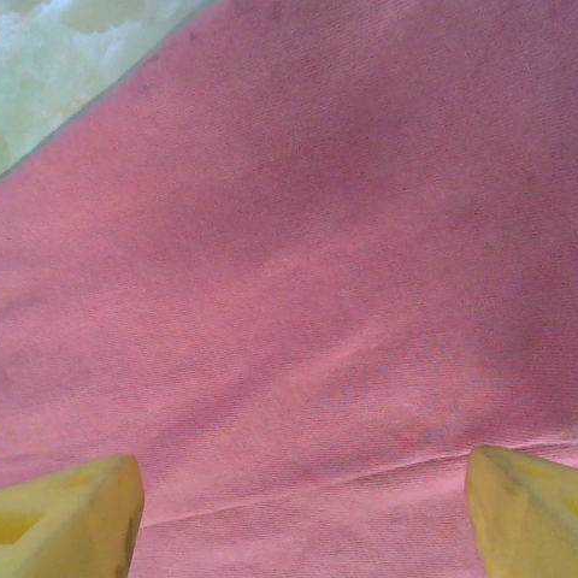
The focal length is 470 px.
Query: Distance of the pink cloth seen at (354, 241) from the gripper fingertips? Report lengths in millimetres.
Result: approx 61 mm
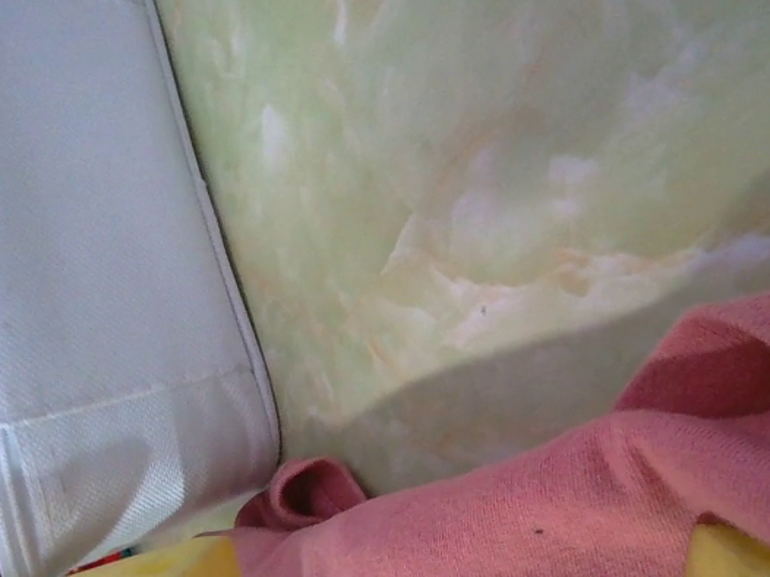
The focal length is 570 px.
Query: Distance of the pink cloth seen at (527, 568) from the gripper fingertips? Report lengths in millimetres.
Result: approx 24 mm
